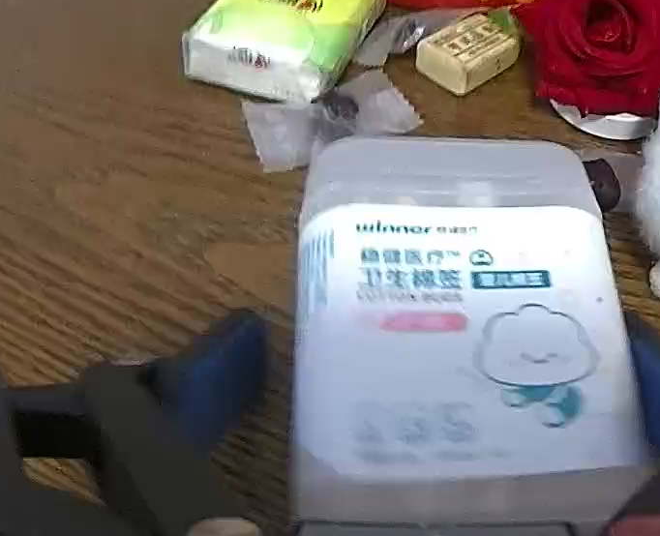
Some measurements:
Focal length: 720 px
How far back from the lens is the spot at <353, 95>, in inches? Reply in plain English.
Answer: In camera coordinates, the spot at <353, 95> has a depth of 8.7 inches.
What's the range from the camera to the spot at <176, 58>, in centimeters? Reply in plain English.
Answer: The camera sees the spot at <176, 58> at a depth of 24.4 centimeters.
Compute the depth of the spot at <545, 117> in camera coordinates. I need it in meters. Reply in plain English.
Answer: In camera coordinates, the spot at <545, 117> has a depth of 0.224 meters.
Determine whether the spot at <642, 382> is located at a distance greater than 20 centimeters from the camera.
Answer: no
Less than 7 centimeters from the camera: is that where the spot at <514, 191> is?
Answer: no
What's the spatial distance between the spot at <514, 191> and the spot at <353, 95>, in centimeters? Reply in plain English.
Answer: The spot at <353, 95> lies at a distance from the spot at <514, 191> of about 9.4 centimeters.
